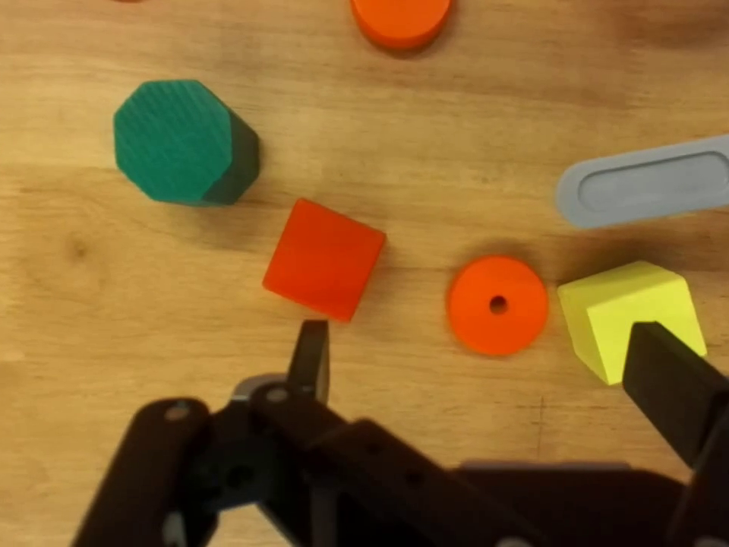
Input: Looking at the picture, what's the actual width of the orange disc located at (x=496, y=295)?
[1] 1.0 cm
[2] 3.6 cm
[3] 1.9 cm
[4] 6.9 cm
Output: [2] 3.6 cm
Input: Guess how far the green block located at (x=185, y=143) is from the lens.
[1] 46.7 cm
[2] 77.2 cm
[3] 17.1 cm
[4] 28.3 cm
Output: [3] 17.1 cm
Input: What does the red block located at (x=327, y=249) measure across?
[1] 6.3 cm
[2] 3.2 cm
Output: [2] 3.2 cm
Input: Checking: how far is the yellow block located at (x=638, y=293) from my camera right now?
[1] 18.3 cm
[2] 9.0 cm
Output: [1] 18.3 cm
